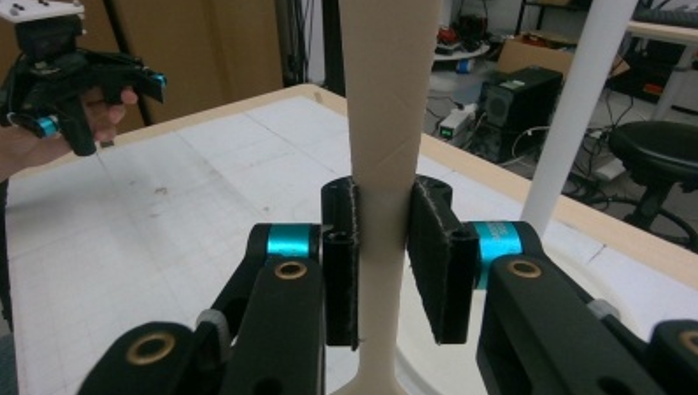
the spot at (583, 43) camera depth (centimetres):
19.0
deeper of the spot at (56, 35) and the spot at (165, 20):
spot at (165, 20)
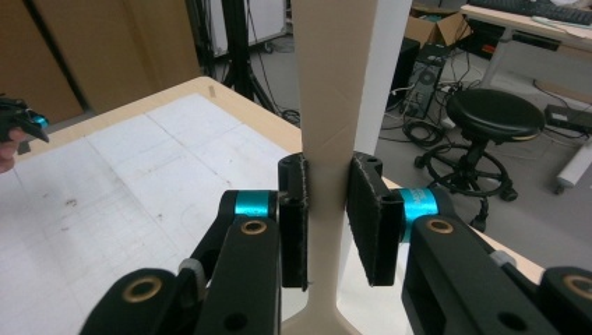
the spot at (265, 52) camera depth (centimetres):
259.4
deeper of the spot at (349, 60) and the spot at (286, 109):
spot at (286, 109)
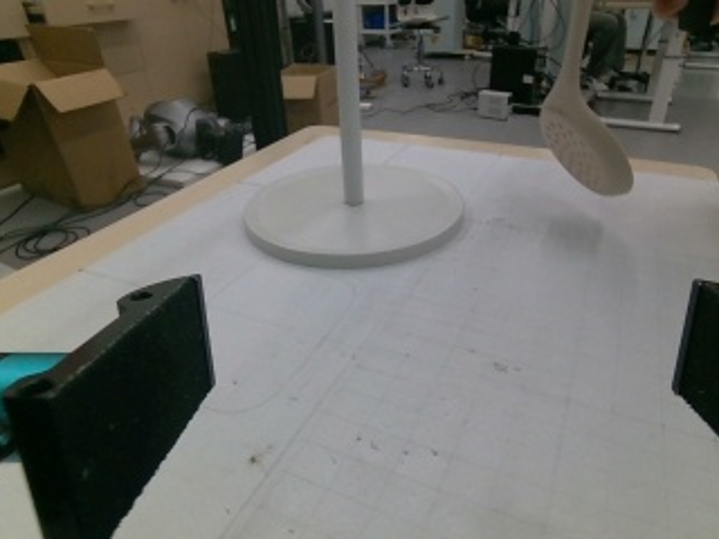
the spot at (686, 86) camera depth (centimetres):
369.4
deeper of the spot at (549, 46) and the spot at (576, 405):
spot at (549, 46)
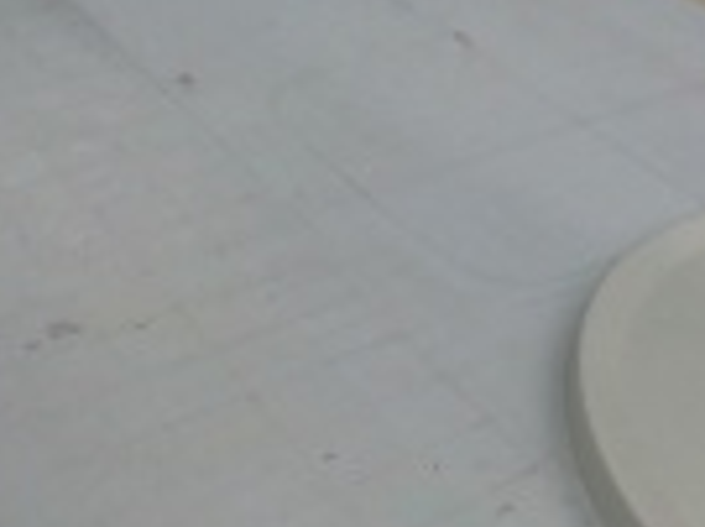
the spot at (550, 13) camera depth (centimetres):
49.9
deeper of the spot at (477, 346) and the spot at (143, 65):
spot at (143, 65)
